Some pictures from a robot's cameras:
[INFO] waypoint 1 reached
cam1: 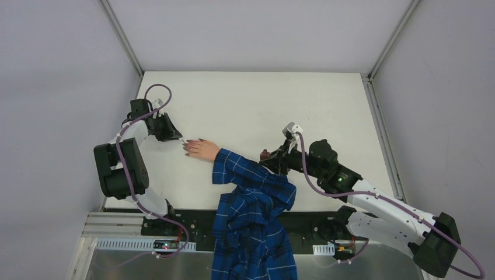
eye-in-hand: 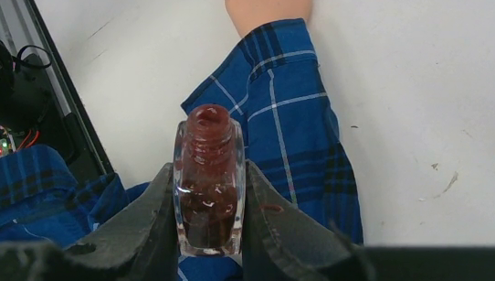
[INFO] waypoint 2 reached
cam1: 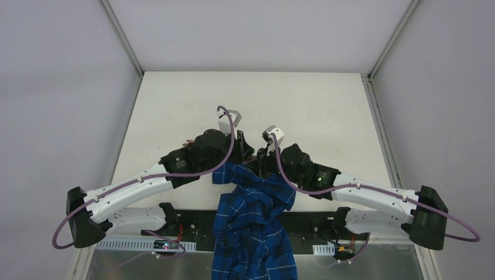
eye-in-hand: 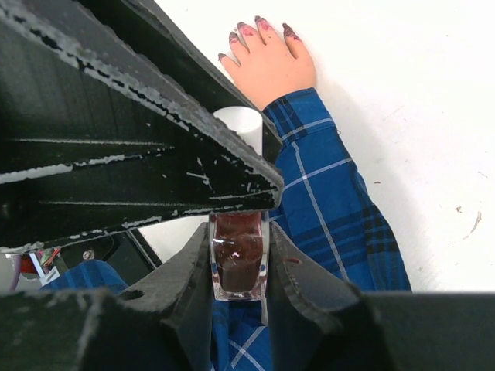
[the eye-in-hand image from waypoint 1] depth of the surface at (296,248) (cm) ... 7
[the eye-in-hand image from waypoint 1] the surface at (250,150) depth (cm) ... 32
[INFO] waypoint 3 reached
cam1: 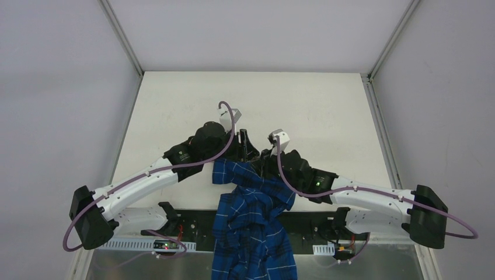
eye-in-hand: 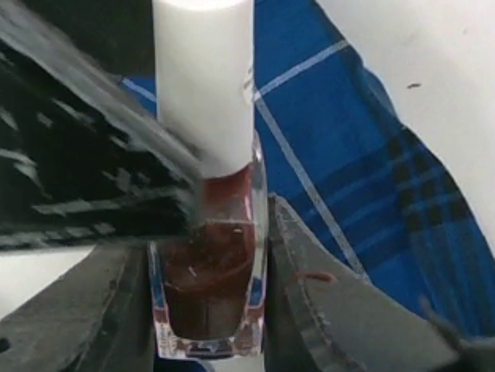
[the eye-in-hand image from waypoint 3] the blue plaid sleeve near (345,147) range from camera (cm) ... 26
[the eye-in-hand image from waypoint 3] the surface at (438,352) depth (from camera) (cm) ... 7
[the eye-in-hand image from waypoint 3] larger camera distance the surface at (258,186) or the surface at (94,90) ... surface at (258,186)
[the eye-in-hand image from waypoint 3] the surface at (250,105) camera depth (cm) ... 11
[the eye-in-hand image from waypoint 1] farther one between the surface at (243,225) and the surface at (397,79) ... surface at (397,79)
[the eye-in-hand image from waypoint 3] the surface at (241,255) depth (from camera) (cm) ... 11
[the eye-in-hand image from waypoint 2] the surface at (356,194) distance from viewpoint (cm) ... 28
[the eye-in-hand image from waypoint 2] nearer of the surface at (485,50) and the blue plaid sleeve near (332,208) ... blue plaid sleeve near (332,208)
